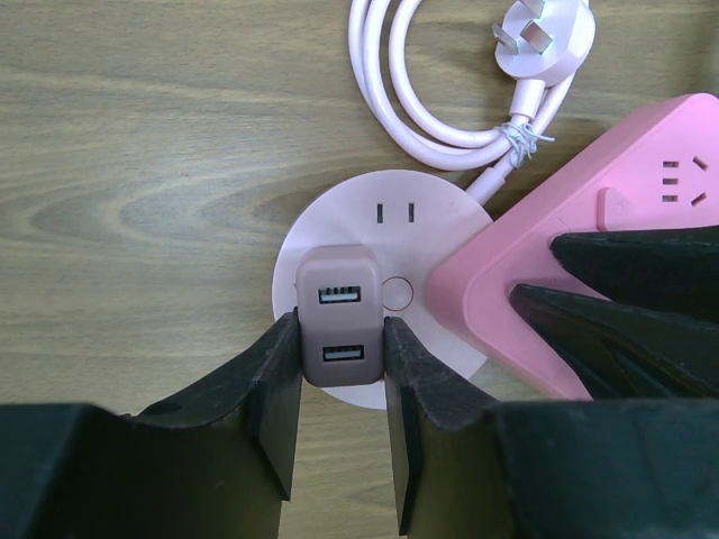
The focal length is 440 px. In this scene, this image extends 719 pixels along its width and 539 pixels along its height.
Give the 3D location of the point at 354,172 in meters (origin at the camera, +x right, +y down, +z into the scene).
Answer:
(-0.004, -0.047, 0.198)

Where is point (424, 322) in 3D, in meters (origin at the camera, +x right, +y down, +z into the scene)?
(0.025, 0.019, 0.180)

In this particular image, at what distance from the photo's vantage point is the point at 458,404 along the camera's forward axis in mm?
75

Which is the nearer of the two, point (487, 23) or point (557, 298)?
point (557, 298)

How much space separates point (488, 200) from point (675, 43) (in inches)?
4.88

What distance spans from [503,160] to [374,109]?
6.0 centimetres

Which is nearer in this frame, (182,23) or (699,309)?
(699,309)

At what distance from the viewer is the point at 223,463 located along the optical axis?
6.2 cm

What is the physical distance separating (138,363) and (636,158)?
22.0cm

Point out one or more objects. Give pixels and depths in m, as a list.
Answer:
- round pale pink socket hub [382, 202]: 0.172 m
- mauve USB charger block [338, 286]: 0.129 m

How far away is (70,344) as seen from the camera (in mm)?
193

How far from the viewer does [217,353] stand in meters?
0.202

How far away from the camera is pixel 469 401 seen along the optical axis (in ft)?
0.250

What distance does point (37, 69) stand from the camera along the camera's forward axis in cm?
17.5

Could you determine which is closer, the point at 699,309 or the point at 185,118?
the point at 699,309

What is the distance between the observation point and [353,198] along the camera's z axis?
0.559 feet

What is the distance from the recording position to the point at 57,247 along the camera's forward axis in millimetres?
186

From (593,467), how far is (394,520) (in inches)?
8.96
